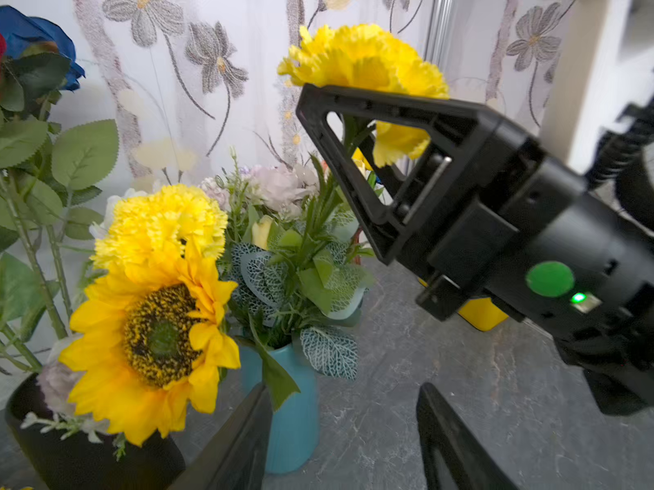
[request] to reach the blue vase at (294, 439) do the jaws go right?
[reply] no
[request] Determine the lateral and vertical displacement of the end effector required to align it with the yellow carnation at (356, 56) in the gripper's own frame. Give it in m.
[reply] right by 0.006 m, up by 0.100 m
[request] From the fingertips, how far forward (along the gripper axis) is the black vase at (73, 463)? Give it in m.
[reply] 0.061 m
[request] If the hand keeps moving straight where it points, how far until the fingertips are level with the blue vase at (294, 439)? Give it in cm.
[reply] 13.2 cm
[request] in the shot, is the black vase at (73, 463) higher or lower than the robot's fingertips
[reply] lower
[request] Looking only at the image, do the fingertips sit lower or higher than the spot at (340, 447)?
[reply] higher
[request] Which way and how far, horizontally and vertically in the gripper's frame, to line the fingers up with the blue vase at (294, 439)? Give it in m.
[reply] left by 0.055 m, down by 0.261 m
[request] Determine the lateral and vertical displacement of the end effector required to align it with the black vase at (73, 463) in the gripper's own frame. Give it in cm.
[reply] left by 21.8 cm, down by 16.3 cm
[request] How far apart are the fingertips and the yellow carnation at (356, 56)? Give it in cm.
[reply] 11.6 cm
